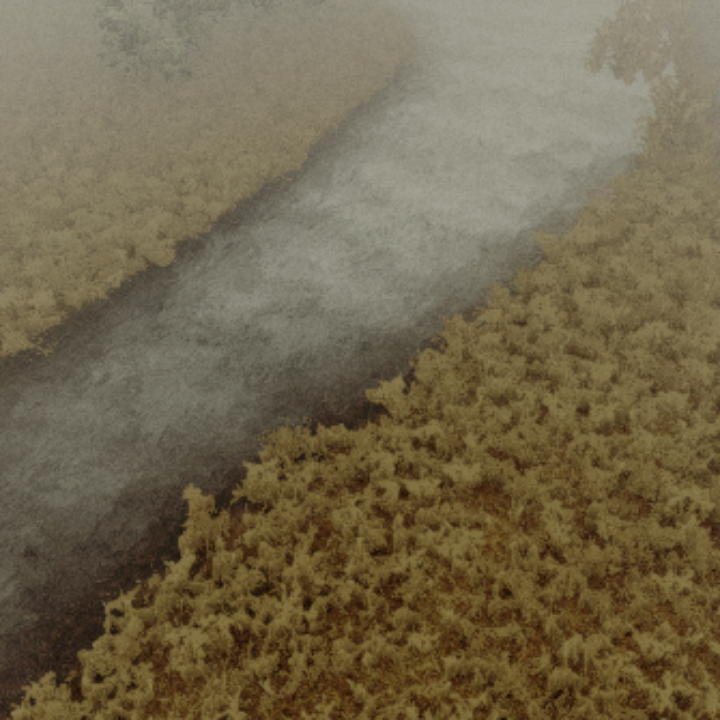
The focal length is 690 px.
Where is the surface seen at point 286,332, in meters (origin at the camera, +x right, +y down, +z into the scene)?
(-1.56, -0.72, 14.90)

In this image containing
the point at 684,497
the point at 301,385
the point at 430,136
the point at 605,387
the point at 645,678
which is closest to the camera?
the point at 645,678

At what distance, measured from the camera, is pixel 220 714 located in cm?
896

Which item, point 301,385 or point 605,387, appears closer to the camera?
point 605,387

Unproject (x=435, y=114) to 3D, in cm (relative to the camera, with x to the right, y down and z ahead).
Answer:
(269, -881, 2327)

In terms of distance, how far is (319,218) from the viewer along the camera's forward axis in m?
18.3

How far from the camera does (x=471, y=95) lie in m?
24.5

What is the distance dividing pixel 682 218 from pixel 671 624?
10846mm

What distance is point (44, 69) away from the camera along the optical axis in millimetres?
26607

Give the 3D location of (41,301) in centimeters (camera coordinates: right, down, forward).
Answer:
(-701, -140, 1533)

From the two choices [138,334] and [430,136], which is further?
[430,136]

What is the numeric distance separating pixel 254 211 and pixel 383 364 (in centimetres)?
712

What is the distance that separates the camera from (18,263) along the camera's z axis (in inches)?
654

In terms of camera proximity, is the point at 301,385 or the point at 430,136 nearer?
the point at 301,385

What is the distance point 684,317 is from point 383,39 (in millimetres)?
20452

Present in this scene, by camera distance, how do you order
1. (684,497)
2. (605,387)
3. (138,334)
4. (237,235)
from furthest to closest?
(237,235) > (138,334) > (605,387) > (684,497)

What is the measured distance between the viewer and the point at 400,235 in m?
17.5

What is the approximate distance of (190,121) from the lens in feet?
73.4

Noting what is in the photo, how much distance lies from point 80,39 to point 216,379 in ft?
79.5

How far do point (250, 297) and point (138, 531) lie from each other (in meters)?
6.06

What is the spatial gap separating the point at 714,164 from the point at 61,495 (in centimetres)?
1818

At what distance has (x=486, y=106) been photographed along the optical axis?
77.9ft

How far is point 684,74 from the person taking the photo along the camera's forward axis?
2462 cm
